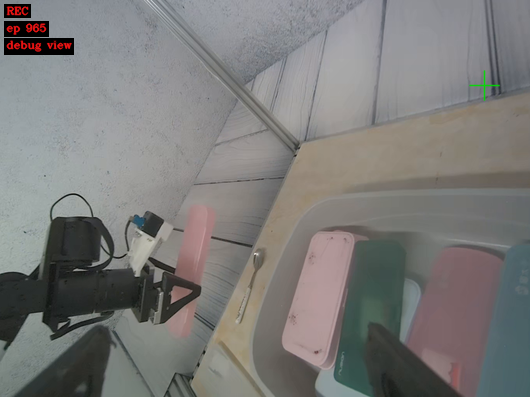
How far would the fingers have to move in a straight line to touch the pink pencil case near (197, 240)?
389 millimetres.
